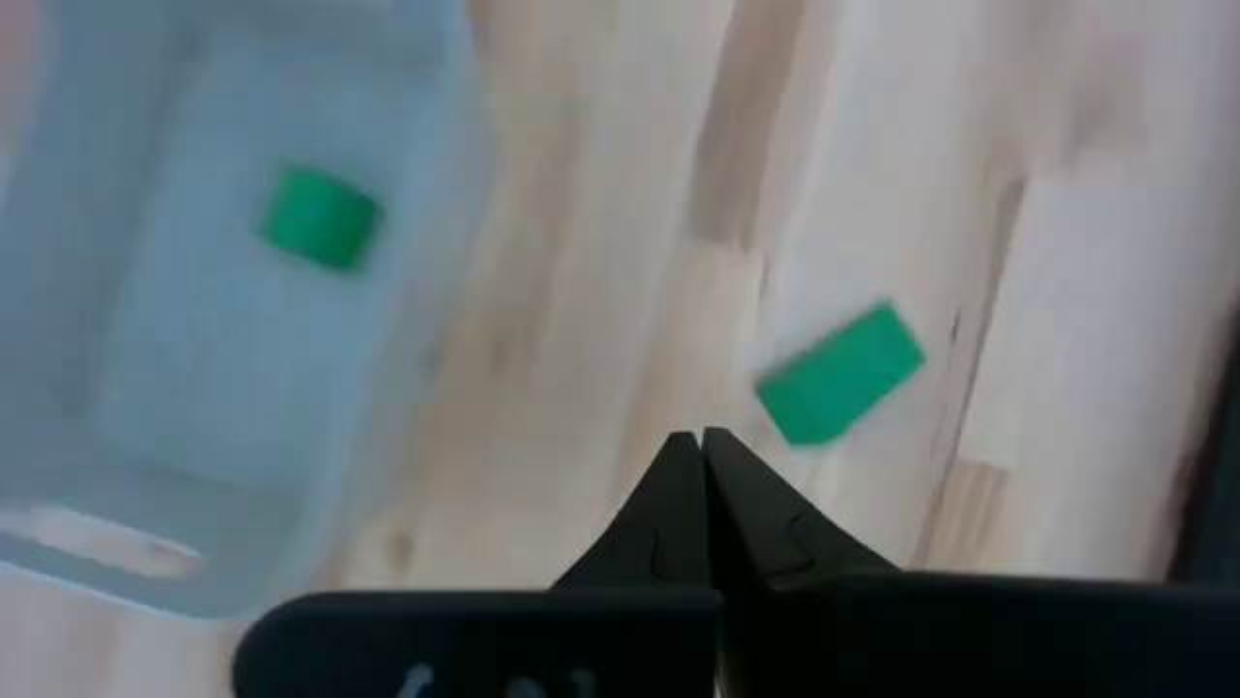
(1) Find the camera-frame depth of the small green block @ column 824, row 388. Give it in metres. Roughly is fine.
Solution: 0.24m.
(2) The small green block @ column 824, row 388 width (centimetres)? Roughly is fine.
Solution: 3cm.
